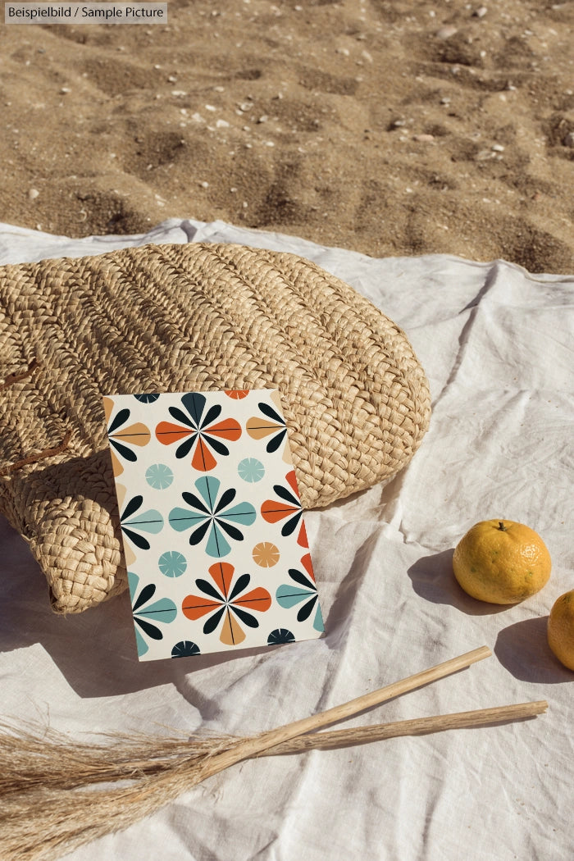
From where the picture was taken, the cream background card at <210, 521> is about 0.694 m away.
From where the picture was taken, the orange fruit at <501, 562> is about 0.694 m away.
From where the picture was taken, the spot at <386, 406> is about 0.788 m away.
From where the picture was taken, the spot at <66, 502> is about 0.702 m away.
